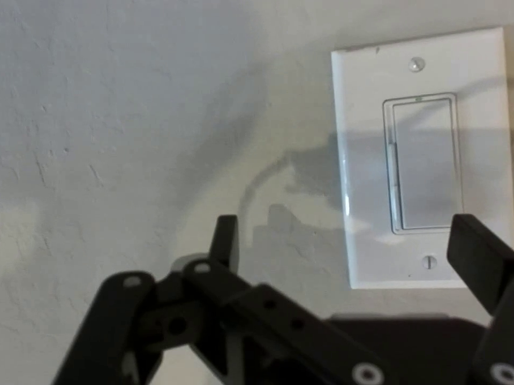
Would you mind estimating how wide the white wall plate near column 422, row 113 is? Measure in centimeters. 8 centimeters
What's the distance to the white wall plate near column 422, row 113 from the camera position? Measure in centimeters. 19 centimeters
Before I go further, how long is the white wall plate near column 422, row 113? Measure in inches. 5 inches
